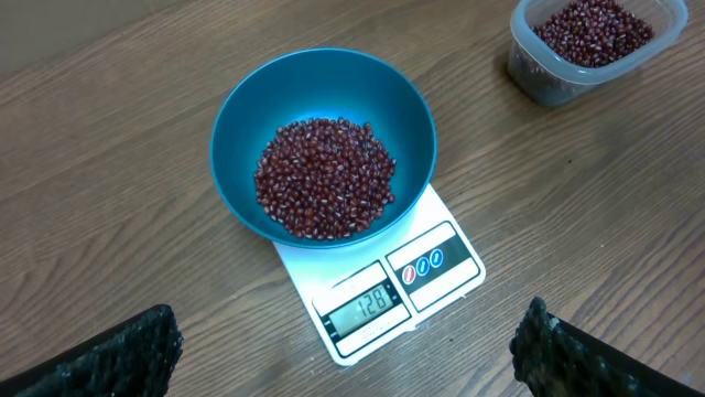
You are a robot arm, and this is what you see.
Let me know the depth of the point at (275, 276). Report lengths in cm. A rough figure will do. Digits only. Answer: 33
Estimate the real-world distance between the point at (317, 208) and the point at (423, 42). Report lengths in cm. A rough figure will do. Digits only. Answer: 26
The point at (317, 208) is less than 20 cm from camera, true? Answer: no
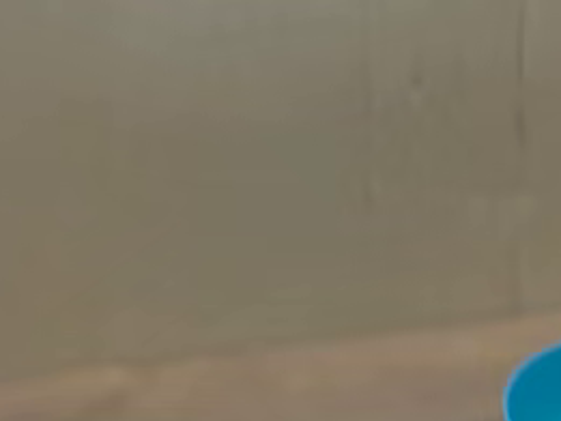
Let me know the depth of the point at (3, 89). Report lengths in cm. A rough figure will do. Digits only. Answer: 57
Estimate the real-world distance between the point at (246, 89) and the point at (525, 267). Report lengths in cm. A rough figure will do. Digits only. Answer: 31
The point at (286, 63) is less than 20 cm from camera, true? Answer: no
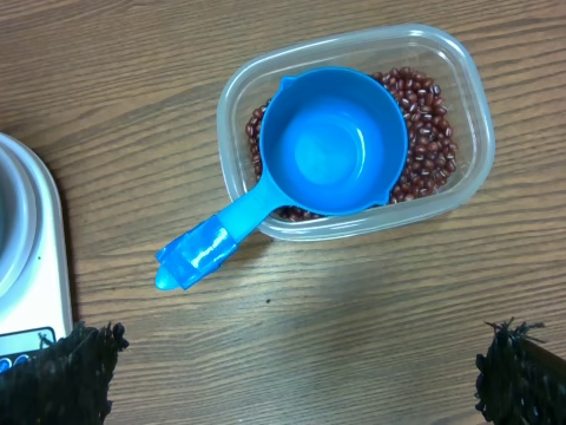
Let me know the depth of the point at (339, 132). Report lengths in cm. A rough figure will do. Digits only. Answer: 26
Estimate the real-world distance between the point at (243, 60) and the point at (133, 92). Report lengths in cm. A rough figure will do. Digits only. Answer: 9
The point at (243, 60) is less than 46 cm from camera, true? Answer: yes
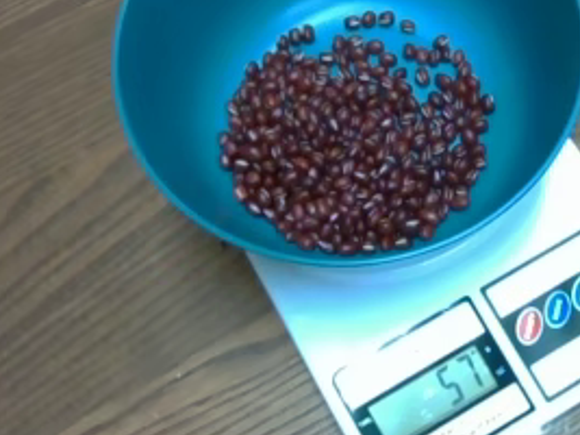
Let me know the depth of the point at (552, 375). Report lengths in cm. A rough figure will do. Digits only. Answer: 28
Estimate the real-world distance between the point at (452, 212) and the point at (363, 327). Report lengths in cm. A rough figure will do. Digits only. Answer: 6
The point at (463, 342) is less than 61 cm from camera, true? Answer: yes
